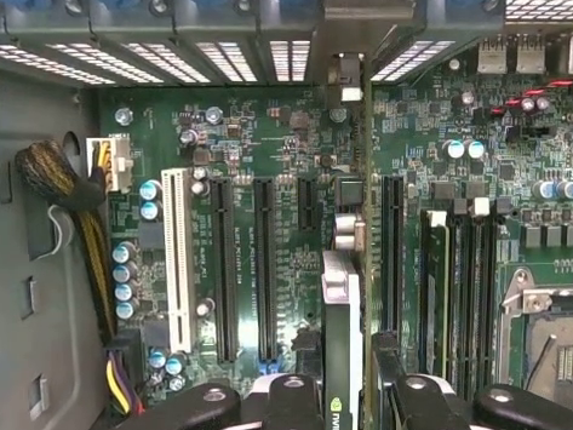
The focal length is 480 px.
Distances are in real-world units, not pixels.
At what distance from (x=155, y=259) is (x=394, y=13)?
17.0cm

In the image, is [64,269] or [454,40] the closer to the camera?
[454,40]

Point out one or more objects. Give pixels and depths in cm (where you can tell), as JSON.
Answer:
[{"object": "motherboard", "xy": [247, 142], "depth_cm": 23.0}, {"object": "gpu", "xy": [342, 319]}]

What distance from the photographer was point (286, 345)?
24.3cm

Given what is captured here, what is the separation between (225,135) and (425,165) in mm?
98

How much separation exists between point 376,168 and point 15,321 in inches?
6.35

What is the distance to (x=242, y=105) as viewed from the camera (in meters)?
0.23

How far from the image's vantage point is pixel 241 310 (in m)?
0.24

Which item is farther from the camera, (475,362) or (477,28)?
(475,362)

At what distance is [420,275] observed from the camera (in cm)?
23.6

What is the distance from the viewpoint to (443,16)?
4.56 inches

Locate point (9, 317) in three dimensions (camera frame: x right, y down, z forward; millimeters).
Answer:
(-95, 35, 169)

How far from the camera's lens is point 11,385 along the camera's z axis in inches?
6.72

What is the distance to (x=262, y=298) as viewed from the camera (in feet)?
0.78

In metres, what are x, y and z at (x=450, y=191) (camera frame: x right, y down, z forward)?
(0.079, -0.011, 0.226)

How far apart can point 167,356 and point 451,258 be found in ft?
0.48

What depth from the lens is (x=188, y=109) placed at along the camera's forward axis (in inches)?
9.00

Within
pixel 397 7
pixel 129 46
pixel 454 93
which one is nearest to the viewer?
pixel 397 7
